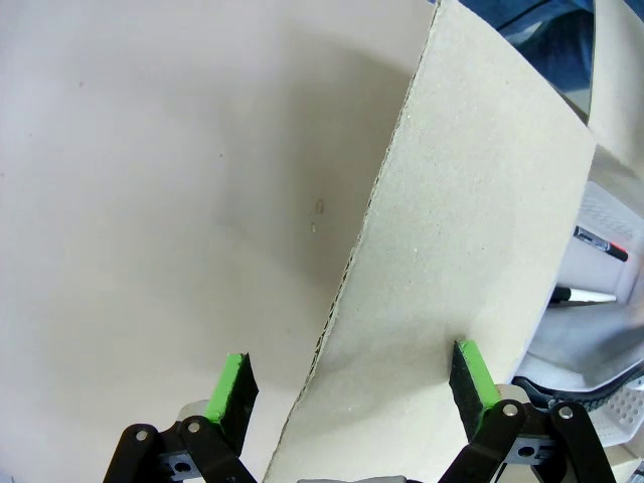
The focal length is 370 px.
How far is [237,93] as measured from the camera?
0.705ft

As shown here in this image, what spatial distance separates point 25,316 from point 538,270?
1.150ft

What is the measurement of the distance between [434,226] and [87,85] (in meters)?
0.236

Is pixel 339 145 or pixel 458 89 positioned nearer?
pixel 458 89

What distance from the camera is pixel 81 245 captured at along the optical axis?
0.221 m

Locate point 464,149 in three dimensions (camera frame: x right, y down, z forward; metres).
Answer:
(0.048, -0.033, 0.114)

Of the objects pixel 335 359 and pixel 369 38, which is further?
pixel 369 38

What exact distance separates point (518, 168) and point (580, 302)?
249 millimetres

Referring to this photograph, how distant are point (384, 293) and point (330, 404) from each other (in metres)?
0.046

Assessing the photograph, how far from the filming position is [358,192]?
0.241 metres

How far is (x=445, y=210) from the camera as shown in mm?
118

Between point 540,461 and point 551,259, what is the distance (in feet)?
0.307

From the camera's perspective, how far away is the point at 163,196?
0.223m

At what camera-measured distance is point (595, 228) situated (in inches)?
11.08

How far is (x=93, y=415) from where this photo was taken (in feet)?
0.828

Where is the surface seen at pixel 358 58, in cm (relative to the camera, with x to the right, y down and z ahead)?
(2.5, -12.5, 22.0)

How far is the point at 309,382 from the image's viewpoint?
0.121 metres

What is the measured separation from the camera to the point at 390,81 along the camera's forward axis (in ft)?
0.744

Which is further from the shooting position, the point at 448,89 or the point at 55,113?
the point at 55,113

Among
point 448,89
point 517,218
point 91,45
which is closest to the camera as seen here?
point 448,89

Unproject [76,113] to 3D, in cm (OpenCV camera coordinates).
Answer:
(-16.8, -9.2, 19.9)

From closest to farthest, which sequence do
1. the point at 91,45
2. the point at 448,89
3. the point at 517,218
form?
the point at 448,89
the point at 517,218
the point at 91,45

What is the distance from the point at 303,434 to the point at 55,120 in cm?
25.1
